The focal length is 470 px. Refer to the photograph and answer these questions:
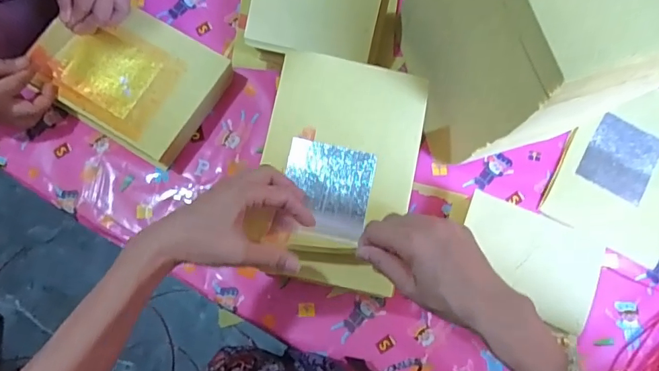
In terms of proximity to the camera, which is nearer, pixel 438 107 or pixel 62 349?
pixel 62 349

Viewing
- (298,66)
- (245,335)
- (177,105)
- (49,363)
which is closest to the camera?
(49,363)

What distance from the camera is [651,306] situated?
1.982ft

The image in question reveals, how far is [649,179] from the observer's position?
25.59 inches

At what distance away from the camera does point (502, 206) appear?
563 mm

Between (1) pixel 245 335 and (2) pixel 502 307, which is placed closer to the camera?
(2) pixel 502 307

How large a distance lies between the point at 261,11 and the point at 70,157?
0.323m

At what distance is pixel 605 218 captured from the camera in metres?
0.626

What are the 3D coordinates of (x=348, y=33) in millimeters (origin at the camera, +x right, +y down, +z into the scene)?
(24, -195, 599)

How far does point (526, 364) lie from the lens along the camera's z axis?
1.101 feet

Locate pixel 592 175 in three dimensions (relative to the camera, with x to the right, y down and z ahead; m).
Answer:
(0.361, -0.014, 0.646)

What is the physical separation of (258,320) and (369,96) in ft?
1.034

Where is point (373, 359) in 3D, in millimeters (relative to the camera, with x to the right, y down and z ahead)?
(55, 218, 587)

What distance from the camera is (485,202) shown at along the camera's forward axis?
566 millimetres

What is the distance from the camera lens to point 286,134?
502mm

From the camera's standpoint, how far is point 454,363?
58.4cm

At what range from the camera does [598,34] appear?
13.90 inches

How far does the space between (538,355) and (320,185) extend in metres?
0.256

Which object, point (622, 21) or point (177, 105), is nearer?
point (622, 21)

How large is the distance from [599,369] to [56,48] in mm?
808

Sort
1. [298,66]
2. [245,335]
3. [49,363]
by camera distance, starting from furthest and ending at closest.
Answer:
[245,335] > [298,66] > [49,363]

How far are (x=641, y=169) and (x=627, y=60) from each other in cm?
36.3

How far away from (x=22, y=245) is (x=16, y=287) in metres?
0.119
